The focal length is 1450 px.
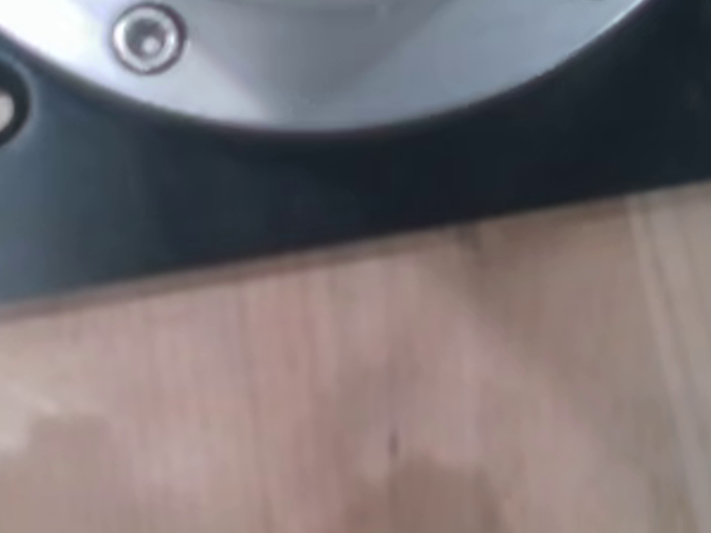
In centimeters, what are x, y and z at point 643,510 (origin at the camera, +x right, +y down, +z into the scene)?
(3.5, 2.9, 17.9)

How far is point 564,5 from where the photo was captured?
0.168 meters

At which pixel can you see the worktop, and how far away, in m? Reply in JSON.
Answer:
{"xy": [379, 396], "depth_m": 0.179}

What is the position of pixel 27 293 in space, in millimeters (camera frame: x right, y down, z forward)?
(-40, 3, 176)

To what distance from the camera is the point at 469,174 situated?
0.177 meters

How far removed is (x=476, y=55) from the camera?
16.7cm

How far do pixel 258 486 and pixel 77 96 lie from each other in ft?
0.172

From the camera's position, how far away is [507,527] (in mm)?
179

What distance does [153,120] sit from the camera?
6.90 inches

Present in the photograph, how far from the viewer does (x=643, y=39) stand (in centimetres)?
17.8

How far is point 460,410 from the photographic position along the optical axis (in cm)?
18.0

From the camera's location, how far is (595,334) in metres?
0.180

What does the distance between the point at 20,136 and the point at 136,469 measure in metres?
0.043

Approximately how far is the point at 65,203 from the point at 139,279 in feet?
0.042

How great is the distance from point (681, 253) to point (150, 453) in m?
0.070
